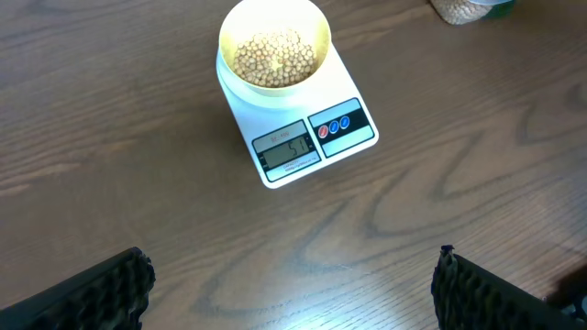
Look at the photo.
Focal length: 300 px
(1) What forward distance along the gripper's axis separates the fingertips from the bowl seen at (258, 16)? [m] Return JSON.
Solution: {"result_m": 0.315}
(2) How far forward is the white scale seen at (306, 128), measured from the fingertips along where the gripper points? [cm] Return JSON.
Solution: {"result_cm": 26.9}
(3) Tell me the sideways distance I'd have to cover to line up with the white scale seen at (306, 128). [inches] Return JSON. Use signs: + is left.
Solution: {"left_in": -0.5}
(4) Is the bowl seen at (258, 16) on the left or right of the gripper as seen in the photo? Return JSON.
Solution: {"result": "left"}
